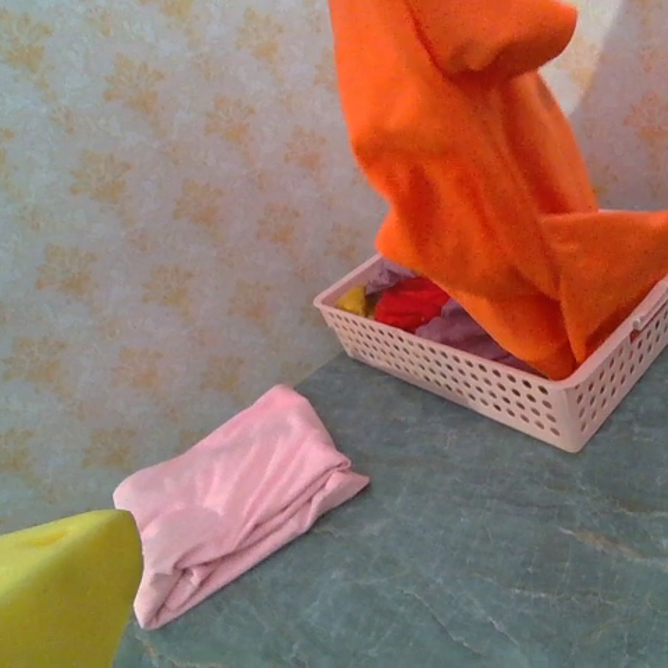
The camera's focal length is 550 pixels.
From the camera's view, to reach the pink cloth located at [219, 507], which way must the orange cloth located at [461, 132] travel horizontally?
Left.
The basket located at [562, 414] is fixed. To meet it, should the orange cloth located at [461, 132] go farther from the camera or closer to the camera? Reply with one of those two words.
Farther.
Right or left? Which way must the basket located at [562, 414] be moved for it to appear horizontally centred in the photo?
Left.
